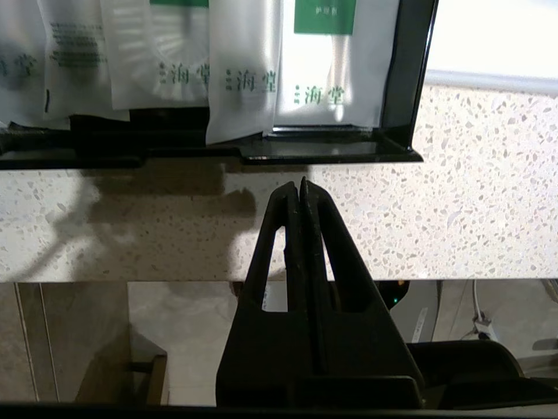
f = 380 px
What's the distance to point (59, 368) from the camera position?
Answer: Roughly 25.3in.
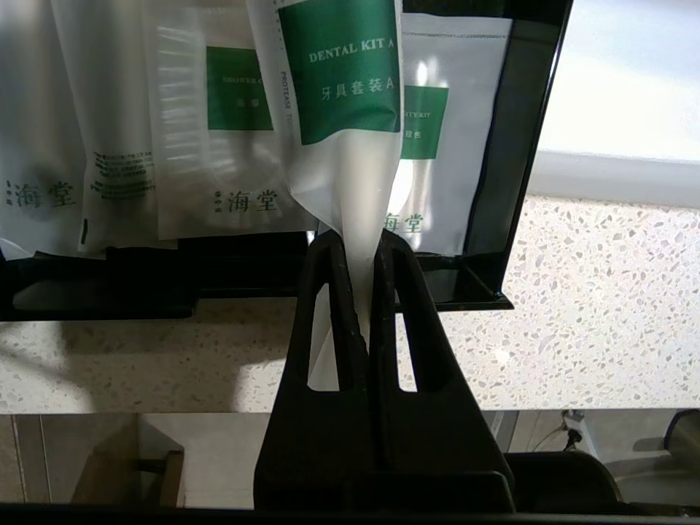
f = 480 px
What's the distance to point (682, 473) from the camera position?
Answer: Roughly 65.2in.
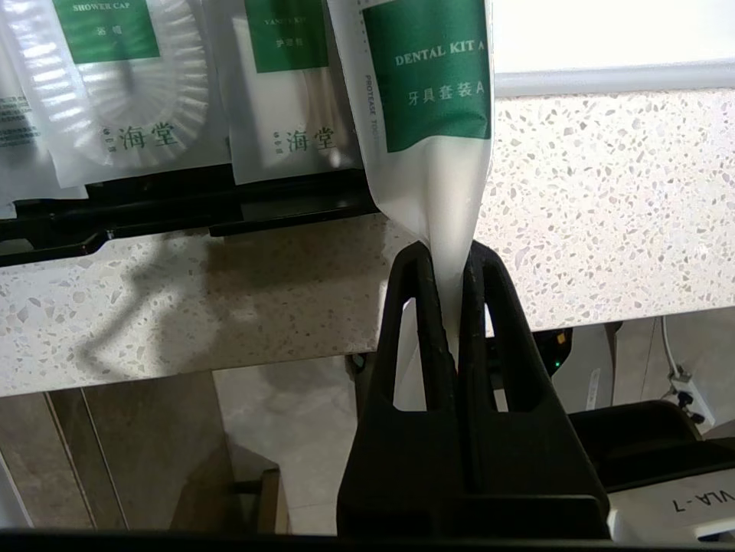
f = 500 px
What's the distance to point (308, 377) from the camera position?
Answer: Roughly 51.0in.
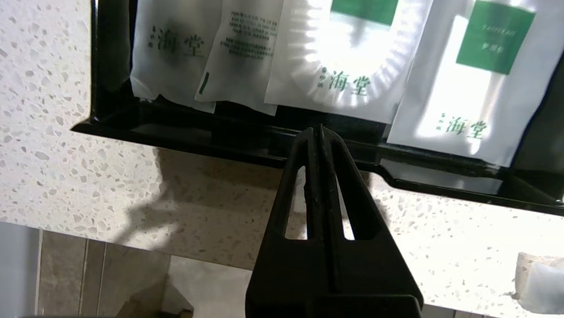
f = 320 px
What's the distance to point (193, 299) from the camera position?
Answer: Roughly 49.8in.
